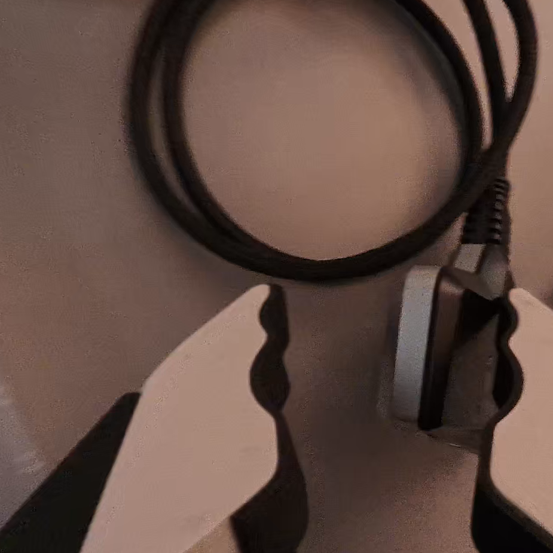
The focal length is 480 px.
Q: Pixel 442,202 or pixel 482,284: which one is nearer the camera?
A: pixel 482,284
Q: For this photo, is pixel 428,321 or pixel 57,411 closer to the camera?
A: pixel 428,321
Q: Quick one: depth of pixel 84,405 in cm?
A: roughly 18.4 cm
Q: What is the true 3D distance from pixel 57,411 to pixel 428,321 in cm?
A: roughly 13.6 cm
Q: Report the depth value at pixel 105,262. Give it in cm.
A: roughly 18.7 cm
